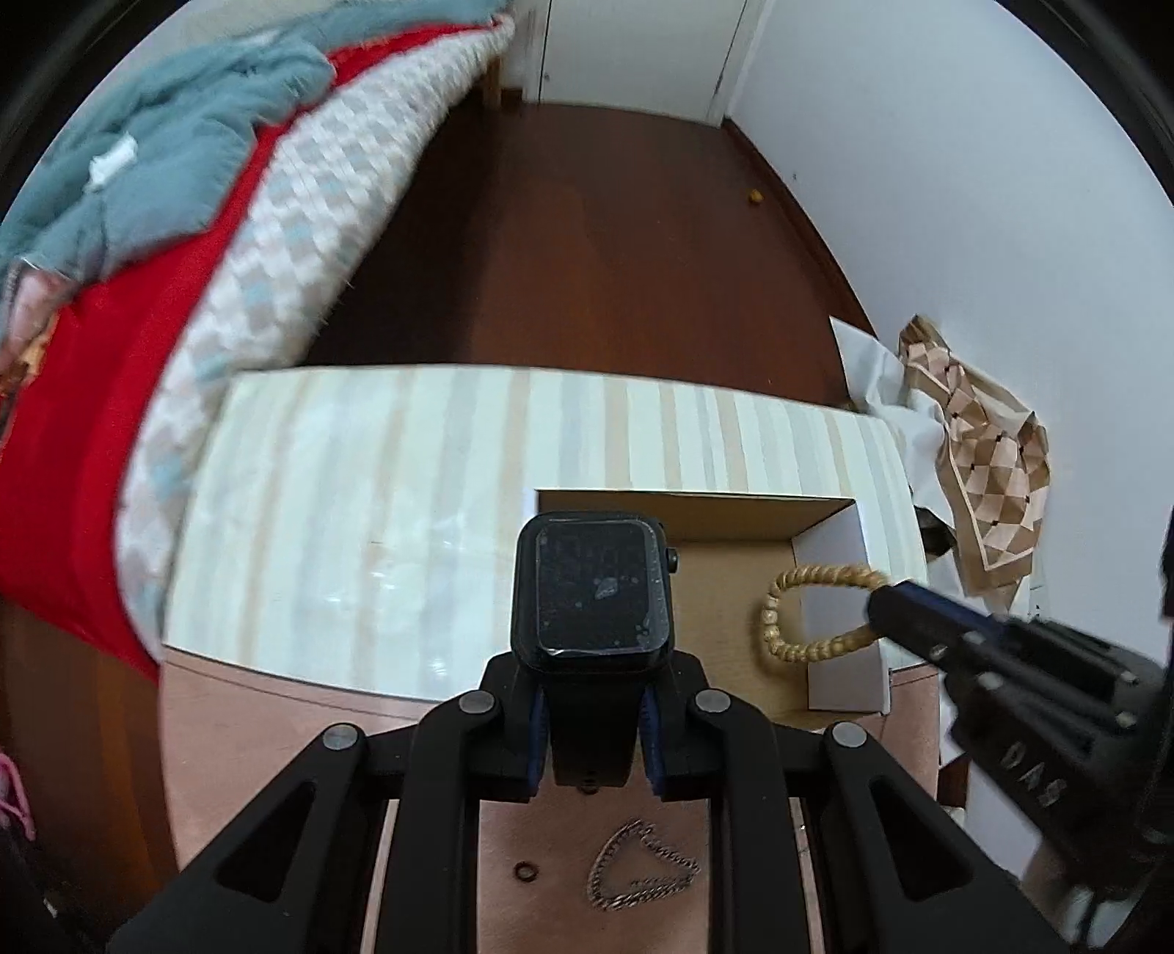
Determine the physical width of the black smartwatch seen at (593,607).
[a] 31 mm
[b] 15 mm
[a] 31 mm

Find the distance between the cardboard box seen at (735,541) and the camera.
[a] 520 mm
[b] 273 mm
[b] 273 mm

Camera distance of the black smartwatch seen at (593,607)?
[a] 45 mm
[b] 85 mm
[b] 85 mm

Distance of the black smartwatch seen at (593,607) relative to the cardboard box seen at (735,541)?
[a] 308 mm
[b] 142 mm
[c] 453 mm
[d] 209 mm
[d] 209 mm

